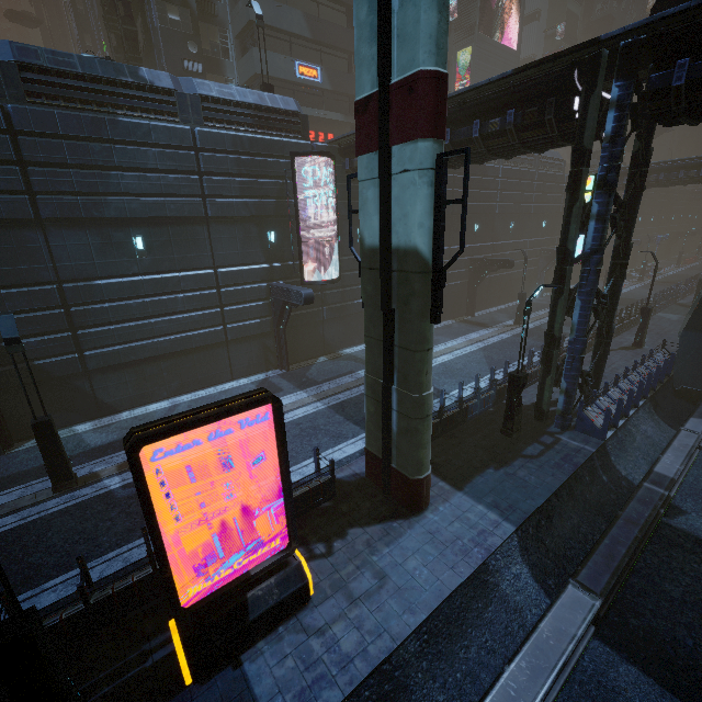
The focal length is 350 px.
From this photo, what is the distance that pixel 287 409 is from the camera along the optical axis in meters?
15.7

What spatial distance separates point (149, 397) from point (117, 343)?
9.73ft

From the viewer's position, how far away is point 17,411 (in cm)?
1388

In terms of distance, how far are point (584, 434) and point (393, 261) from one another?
10.5 m

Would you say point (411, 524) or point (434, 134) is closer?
point (434, 134)

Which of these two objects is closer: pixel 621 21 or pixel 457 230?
pixel 457 230

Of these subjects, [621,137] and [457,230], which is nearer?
[621,137]

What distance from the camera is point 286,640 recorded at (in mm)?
6867

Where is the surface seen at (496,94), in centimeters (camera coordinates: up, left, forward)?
(890, -505, 1220)

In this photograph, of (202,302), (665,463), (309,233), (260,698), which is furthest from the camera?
(309,233)

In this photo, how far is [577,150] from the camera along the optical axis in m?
10.9

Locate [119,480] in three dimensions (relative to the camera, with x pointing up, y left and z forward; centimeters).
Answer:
(-428, 764, 1156)

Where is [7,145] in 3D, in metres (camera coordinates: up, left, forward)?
(6.97, 11.66, 11.90)

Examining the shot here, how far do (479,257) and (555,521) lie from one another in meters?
23.0

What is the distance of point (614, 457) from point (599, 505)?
8.48ft

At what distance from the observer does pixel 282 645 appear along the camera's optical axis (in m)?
6.78

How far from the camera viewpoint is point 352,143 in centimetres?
1833

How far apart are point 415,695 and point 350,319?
735 inches

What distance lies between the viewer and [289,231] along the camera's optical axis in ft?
62.5

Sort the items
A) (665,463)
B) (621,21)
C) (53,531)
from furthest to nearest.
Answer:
(621,21) > (665,463) > (53,531)

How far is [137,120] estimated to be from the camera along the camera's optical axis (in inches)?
547

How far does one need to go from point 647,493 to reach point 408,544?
7.79 metres

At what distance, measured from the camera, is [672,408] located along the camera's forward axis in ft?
52.9
